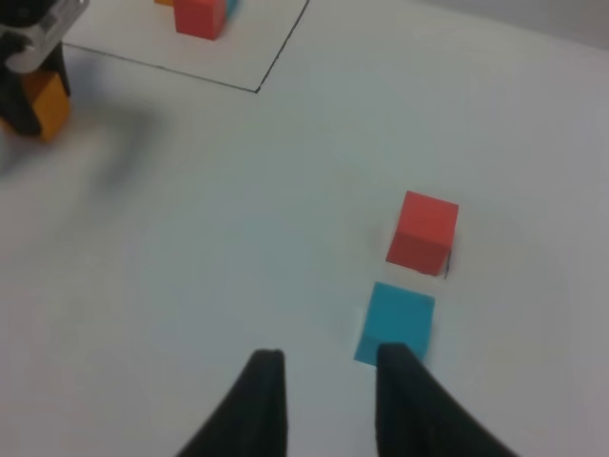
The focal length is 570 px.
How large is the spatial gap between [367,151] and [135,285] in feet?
0.756

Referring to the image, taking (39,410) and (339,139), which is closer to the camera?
(39,410)

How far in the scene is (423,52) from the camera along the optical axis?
0.608 m

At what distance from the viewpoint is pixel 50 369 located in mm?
359

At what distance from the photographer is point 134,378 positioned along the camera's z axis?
35.9 cm

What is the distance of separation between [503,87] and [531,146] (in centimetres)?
8.6

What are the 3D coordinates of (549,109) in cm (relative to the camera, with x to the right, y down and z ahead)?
(24.1, -11.9, 56.4)

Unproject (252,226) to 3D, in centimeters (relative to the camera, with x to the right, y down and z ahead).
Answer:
(-3.9, -0.5, 44.3)

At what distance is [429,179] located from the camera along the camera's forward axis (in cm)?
49.1

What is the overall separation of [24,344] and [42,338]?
0.011 m

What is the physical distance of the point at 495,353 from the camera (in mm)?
391

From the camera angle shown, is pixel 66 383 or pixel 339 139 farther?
pixel 339 139

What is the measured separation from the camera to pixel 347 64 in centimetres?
58.5

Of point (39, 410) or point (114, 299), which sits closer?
point (39, 410)

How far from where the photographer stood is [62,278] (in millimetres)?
400

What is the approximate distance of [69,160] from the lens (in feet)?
1.546

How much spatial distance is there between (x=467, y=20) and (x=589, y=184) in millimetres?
256

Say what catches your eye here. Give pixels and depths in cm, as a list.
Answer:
- teal-blue cube (395, 324): 36.2 cm
- red cube (423, 231): 40.9 cm
